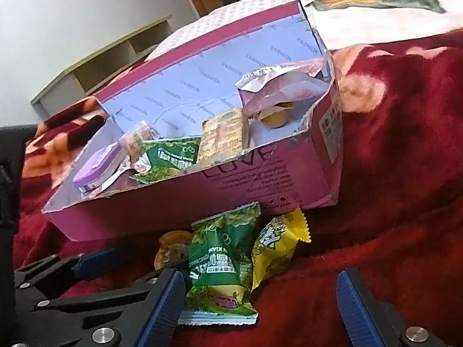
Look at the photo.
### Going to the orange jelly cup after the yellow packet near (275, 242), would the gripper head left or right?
Left.

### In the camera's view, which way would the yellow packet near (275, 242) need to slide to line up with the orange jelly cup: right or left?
Left.

